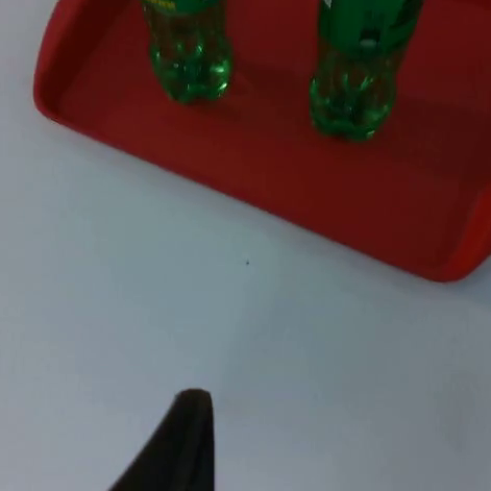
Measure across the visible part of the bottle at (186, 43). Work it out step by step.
Real size ≈ 5.4 cm
Endpoints: (150, 48), (227, 39)
Size in the image = sqrt((227 - 150)^2 + (48 - 39)^2) = 78 px
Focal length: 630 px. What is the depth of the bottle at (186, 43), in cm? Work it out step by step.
Depth = focal length * real size / size in the image = 630 * 5.4 / 78 = 43.6 cm
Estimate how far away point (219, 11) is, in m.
0.419
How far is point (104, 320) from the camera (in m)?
0.427
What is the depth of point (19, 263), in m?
0.446
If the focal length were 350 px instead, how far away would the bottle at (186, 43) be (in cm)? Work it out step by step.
Depth = focal length * real size / size in the image = 350 * 5.4 / 78 = 24.2 cm
